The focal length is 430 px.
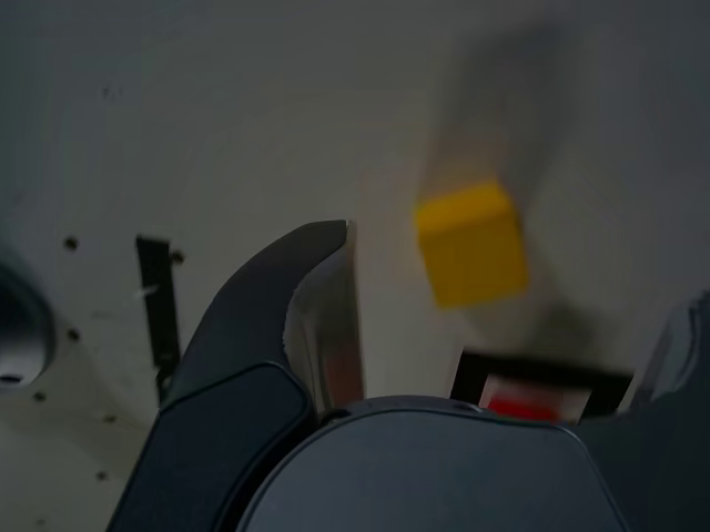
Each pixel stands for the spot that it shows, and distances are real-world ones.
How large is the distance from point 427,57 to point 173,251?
16.7 centimetres

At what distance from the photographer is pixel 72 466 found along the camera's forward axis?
338 millimetres

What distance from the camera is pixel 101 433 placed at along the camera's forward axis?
318 millimetres

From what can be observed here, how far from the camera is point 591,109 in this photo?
7.48 inches

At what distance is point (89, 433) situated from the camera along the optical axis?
31.9 cm

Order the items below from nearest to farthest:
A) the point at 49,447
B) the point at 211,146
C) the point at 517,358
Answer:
the point at 211,146, the point at 517,358, the point at 49,447

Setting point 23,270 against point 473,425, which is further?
point 23,270

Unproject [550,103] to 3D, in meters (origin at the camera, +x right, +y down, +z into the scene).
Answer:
(0.088, -0.072, 0.191)

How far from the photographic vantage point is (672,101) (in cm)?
18.5

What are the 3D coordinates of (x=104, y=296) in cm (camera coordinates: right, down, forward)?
(-15.1, 1.8, 26.3)

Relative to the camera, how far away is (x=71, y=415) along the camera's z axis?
312mm

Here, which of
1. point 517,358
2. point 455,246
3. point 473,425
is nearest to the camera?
point 473,425

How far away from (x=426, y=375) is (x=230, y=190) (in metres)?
0.15

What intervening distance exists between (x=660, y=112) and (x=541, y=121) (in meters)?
0.05

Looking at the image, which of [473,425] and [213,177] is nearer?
[473,425]

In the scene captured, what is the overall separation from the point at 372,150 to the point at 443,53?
0.170ft

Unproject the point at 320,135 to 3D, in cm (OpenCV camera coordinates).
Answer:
(-1.5, -6.3, 20.8)

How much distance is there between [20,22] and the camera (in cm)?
20.3

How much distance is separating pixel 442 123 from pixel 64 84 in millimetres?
185

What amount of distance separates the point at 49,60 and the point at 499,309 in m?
0.26

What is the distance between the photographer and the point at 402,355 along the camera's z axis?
25.6 centimetres

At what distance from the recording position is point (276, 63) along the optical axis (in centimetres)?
19.7
